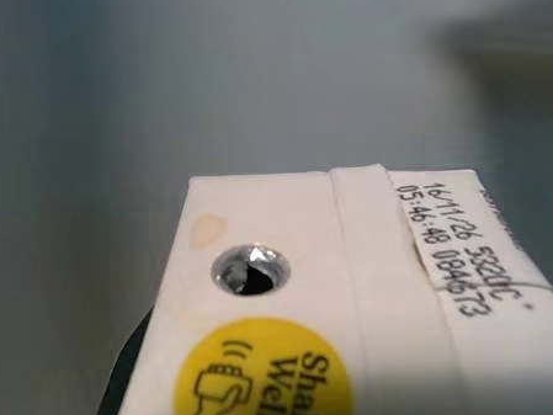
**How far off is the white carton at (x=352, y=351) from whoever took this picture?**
6.1 cm

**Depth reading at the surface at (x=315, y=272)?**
6.7 cm

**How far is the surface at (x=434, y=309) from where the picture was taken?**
6.4 cm

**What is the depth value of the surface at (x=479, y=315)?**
6.3 cm

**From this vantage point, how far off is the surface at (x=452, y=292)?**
6.5 cm

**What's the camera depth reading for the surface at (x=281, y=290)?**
6.6 cm

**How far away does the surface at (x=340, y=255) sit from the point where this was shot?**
6.9 cm

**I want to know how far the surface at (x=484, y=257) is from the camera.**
6.9 cm

